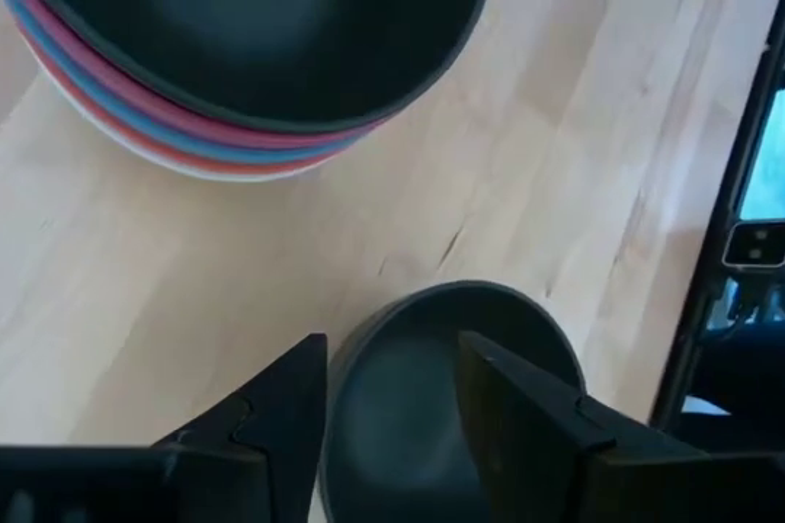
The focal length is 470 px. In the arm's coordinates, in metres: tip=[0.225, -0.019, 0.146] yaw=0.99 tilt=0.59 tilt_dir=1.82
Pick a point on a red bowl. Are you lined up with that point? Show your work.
Red bowl: pixel (151, 103)
Where the gripper would land: (244, 322)
Gap right in the image ≈ -0.052 m
Gap up in the image ≈ 0.068 m
Image right, in the arm's axes = (cos(yaw), sin(yaw)) = (cos(0.99), sin(0.99)) = (0.549, 0.836)
Image up, in the arm's axes = (-sin(yaw), cos(yaw)) = (-0.836, 0.549)
Move = gap right × image right + gap up × image up = -0.052 × (0.549, 0.836) + 0.068 × (-0.836, 0.549) = (-0.085, -0.006) m
Target = tip + move = (0.225, -0.019) + (-0.085, -0.006) = (0.140, -0.025) m
Distance to move = √((-0.085)² + (-0.006)²) = 0.085 m
Lined up (within 0.02 m)? 0.085 ≥ 0.02, so no
